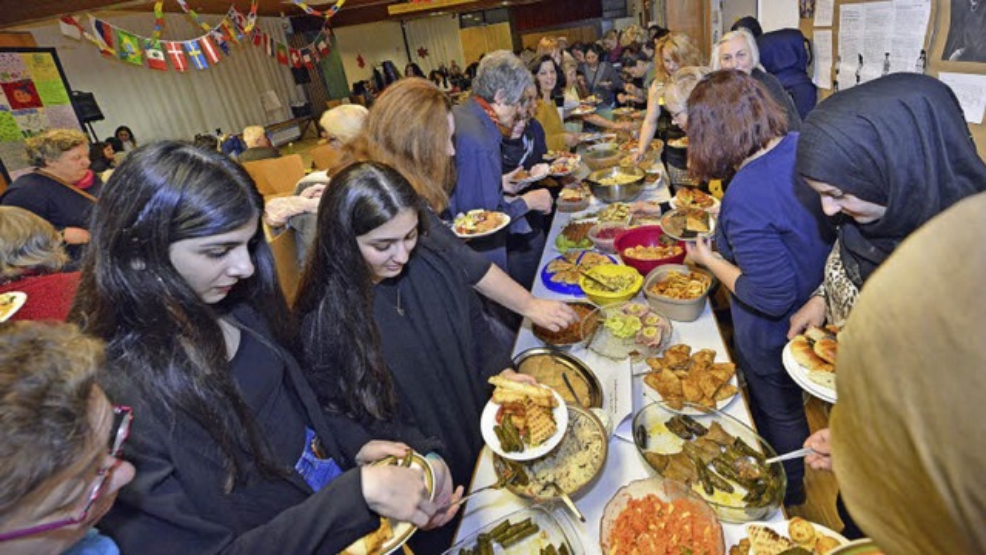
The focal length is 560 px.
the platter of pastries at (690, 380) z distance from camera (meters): 1.50
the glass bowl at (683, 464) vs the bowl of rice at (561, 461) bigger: glass bowl
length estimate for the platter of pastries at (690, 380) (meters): 0.25
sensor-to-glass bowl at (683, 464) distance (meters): 1.25
